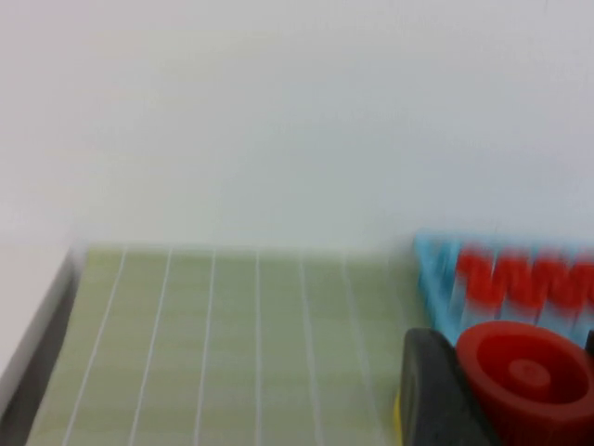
The actual distance between the rack near (437, 278) and the spot at pixel (187, 19) is close to 36 centimetres.
Measured in 3D, the distance from the red-capped test tube near (531, 379) to the spot at pixel (61, 48) is 57 centimetres.
The difference in camera distance, the spot at pixel (143, 21) minus the red-capped test tube near (531, 379), is 44 centimetres.
The distance of the spot at pixel (140, 310) from the spot at pixel (147, 68) is about 25 centimetres.
The rack near (437, 278) has a depth from the camera of 59 centimetres.
